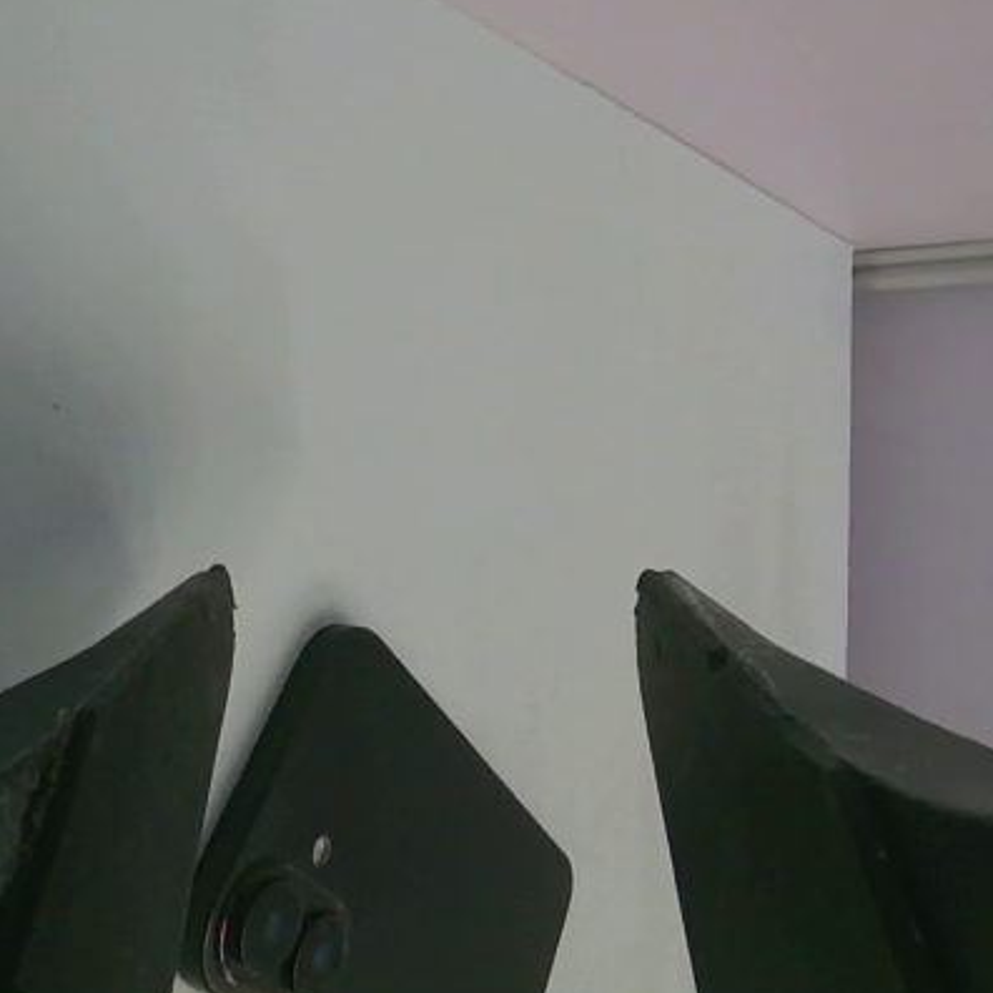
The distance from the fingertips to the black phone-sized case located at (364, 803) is 3 inches.
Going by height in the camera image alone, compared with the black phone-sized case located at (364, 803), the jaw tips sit higher.
